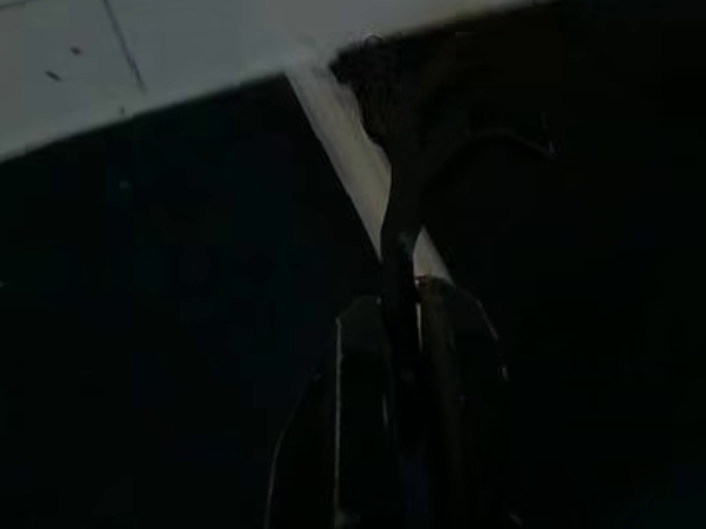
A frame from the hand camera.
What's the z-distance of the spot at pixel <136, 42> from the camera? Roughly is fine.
approximately 77 centimetres
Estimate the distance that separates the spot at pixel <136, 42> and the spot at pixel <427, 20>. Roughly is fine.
approximately 36 centimetres
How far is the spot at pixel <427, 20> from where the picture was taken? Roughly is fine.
approximately 86 centimetres
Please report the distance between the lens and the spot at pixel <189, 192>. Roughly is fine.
approximately 73 centimetres
